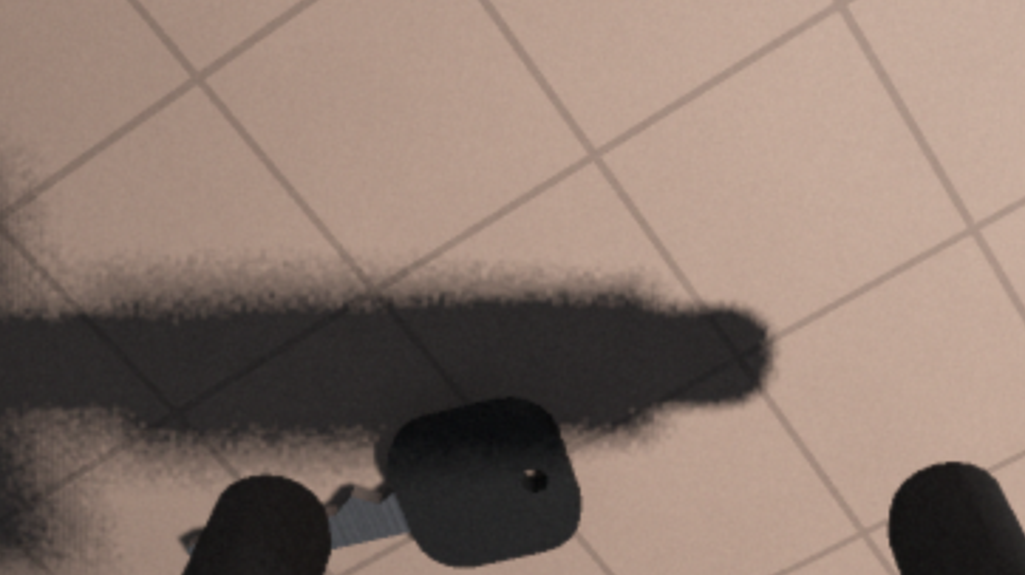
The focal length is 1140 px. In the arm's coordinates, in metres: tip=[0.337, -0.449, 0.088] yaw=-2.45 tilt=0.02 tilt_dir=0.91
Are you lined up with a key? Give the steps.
Key: pixel (468, 488)
Where the gripper would land: (612, 352)
Error right in the image ≈ -0.021 m
Error up in the image ≈ -0.020 m
Image right, in the arm's axes = (cos(yaw), sin(yaw)) = (cos(-2.45), sin(-2.45)) = (-0.770, -0.638)
Image up, in the arm's axes = (-sin(yaw), cos(yaw)) = (0.638, -0.770)
Move = error right · image right + error up · image up = -0.021 · (-0.770, -0.638) + (-0.020) · (0.638, -0.770) = (0.003, 0.029) m
Goal = tip + move = (0.337, -0.449) + (0.003, 0.029) = (0.340, -0.420) m
Length of the move = √(0.003² + 0.029²) = 0.029 m
Lined up (within 0.02 m)? 0.029 ≥ 0.02, so no
